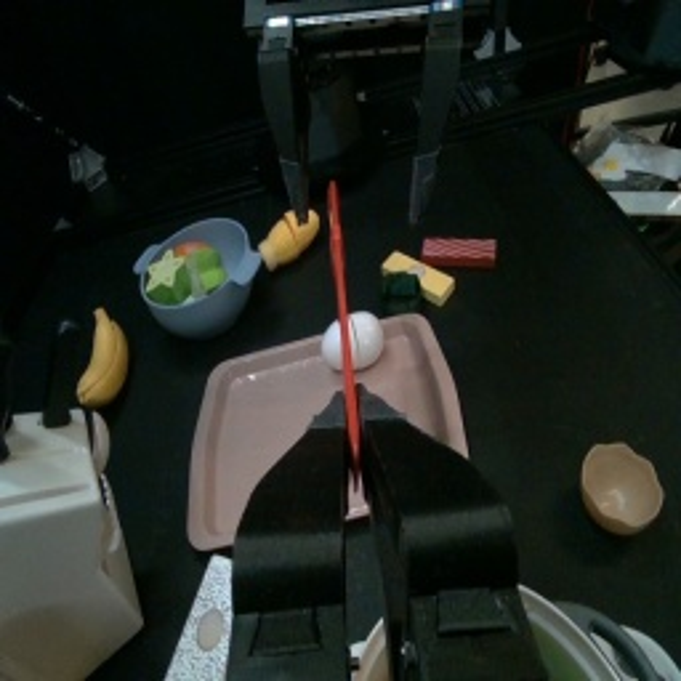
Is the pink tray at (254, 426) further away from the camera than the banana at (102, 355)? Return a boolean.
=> False
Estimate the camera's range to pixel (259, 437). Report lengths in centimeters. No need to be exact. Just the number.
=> 38
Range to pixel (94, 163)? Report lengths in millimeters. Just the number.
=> 810
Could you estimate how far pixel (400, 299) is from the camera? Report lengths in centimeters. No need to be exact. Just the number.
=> 44
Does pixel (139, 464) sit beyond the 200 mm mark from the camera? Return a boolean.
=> True
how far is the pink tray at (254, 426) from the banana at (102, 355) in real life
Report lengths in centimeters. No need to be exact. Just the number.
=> 20
